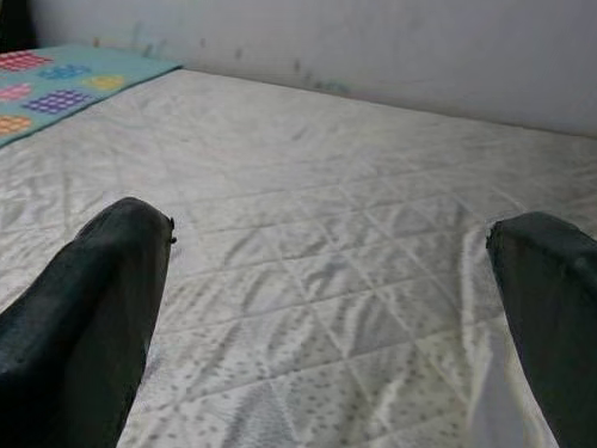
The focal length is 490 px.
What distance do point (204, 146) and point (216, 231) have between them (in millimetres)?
313

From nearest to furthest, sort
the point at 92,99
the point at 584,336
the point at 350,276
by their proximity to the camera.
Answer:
1. the point at 584,336
2. the point at 350,276
3. the point at 92,99

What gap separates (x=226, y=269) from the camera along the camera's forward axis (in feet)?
2.27

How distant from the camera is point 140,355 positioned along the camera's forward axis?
8.7cm

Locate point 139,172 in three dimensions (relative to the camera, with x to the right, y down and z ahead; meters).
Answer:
(-0.300, -0.097, 0.910)

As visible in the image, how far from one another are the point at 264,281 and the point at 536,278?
599mm

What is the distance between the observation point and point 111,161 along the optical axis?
943mm

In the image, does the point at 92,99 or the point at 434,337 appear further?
the point at 92,99

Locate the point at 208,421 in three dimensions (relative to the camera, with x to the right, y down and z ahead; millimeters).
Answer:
(-91, 198, 497)

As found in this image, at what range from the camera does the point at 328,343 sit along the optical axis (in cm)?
59.0

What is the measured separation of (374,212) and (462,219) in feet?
0.49

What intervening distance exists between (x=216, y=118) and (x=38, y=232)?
1.690 feet

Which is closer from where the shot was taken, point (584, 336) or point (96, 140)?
point (584, 336)

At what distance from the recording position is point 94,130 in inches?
41.66

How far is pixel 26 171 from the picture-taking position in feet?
2.96

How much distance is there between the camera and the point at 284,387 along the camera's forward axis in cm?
53.5

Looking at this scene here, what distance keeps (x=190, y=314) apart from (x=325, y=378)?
187mm

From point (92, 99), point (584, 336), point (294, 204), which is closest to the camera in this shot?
point (584, 336)

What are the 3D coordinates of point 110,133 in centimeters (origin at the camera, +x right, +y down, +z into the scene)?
(-41.2, -19.9, 105.4)

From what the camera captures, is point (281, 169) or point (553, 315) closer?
point (553, 315)

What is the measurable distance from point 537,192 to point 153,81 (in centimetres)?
101.1

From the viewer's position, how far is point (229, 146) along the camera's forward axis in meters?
1.02

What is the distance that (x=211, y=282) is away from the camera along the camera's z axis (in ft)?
2.18
